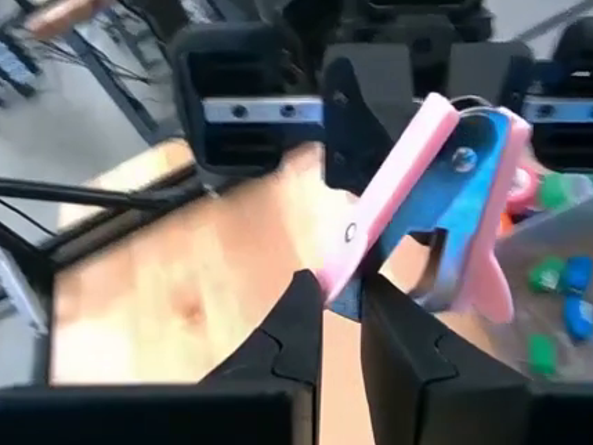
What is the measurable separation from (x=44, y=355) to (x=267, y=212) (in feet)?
1.245

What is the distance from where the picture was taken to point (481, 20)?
0.578ft

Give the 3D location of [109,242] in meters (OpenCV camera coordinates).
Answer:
(-0.306, 0.033, 0.738)

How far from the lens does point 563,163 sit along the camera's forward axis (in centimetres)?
19.1

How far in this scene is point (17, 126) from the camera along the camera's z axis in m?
3.011

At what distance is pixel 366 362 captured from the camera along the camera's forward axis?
91 millimetres

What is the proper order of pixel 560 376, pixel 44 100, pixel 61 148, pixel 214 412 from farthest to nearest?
1. pixel 44 100
2. pixel 61 148
3. pixel 560 376
4. pixel 214 412

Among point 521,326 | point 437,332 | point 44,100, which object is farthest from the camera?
point 44,100

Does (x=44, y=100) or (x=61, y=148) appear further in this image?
(x=44, y=100)

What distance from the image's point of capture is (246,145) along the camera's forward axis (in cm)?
20.4

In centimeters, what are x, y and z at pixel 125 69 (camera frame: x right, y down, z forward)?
(-81.5, -72.7, 212.7)

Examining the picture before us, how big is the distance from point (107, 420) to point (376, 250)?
0.255 ft

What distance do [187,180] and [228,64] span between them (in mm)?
583

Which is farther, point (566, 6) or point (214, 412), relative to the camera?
point (566, 6)

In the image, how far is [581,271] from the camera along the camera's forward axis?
43.3 cm

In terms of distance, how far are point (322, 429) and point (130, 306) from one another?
1.107 ft

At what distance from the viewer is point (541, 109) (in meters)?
0.173

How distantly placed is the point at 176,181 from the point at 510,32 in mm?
1922

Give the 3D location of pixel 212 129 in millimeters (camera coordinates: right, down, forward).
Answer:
(-37, -41, 195)

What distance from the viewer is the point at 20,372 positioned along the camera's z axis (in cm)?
64.2

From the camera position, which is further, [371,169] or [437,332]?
[371,169]

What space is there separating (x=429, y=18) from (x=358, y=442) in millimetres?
392

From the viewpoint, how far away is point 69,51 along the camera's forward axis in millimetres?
1827
